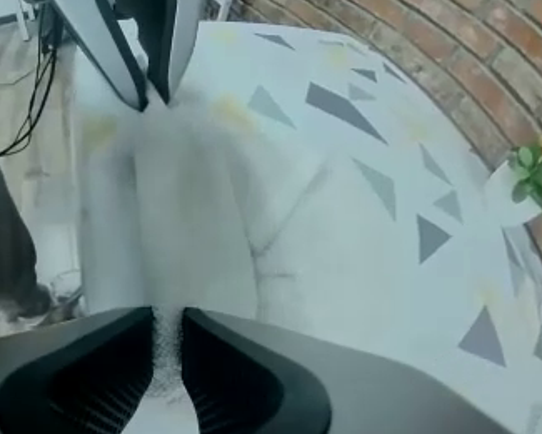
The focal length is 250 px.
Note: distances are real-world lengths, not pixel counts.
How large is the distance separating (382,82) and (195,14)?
41.6 centimetres

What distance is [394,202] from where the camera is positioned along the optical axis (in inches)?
10.44

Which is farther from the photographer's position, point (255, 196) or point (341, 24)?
point (341, 24)

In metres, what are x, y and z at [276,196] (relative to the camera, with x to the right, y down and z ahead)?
(0.004, -0.016, 0.206)

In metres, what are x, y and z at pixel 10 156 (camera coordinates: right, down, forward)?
(-1.109, -0.248, 0.675)

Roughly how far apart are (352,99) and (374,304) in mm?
276

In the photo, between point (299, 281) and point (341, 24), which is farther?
point (341, 24)

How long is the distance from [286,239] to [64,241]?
0.881 metres

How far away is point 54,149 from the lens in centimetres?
79.4

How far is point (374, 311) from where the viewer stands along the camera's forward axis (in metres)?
0.195

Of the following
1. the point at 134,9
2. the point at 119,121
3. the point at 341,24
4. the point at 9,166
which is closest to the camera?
the point at 134,9

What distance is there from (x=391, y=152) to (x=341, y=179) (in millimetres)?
111

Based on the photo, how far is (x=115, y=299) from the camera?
125mm

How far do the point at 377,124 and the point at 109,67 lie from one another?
1.089 ft

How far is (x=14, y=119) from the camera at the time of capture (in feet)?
2.424

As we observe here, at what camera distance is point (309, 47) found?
40.5 centimetres

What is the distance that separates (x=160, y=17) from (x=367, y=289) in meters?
0.245

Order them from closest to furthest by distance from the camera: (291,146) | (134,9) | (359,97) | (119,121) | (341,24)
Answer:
(134,9) < (119,121) < (291,146) < (359,97) < (341,24)

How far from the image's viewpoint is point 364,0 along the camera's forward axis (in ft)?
1.600

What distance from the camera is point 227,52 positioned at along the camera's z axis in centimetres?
30.2

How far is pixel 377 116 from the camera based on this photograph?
0.352 m

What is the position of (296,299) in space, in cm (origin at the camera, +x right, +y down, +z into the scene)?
(1.8, 5.4, 17.2)

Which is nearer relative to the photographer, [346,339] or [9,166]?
[346,339]
